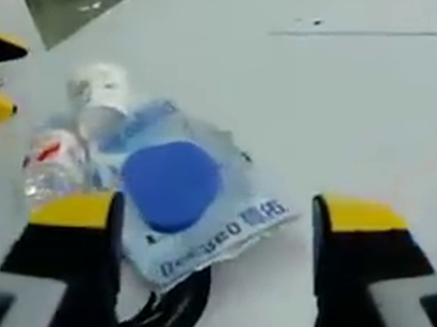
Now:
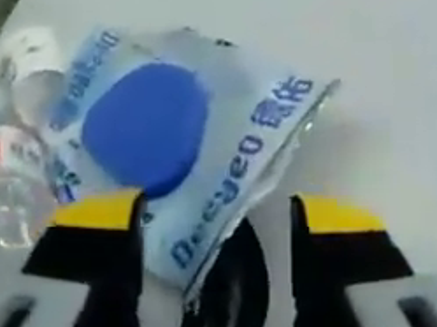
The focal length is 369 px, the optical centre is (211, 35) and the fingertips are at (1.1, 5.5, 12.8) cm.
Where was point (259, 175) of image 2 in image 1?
[230, 246]
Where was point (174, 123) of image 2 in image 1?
[190, 193]
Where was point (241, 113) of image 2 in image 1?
[236, 208]
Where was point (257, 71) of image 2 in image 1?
[257, 186]
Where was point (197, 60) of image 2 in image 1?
[224, 159]
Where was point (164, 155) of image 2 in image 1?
[175, 209]
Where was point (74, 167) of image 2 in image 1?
[108, 185]
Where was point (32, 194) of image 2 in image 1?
[70, 189]
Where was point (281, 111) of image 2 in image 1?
[259, 218]
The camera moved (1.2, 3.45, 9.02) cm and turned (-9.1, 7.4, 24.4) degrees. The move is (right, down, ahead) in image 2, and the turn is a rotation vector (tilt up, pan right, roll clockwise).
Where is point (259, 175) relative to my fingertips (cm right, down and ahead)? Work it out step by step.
Same point in image 1: (230, 246)
Lens distortion: too large to triangulate
Depth by eye ≈ 12.0 cm
Right of the camera ≈ 1.6 cm
Down from the camera ≈ 4.8 cm
From the fingertips = (right, down, depth) - fingertips = (1.6, 4.8, 12.0) - (1.1, 5.5, 12.8) = (0.5, -0.7, -0.8) cm
Between the fingers? yes
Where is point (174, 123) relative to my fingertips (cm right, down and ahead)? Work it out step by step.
Same point in image 1: (190, 193)
Lens distortion: too large to triangulate
Depth by eye ≈ 18.5 cm
Right of the camera = (x - centre x) × depth / focal length = (174 - 211) × 18.5 / 369 = -1.9 cm
Down from the camera = (y - centre y) × depth / focal length = (123 - 35) × 18.5 / 369 = 4.4 cm
From the fingertips = (right, down, depth) - fingertips = (-1.9, 4.4, 18.5) - (1.1, 5.5, 12.8) = (-3.0, -1.1, 5.7) cm
Between the fingers? no
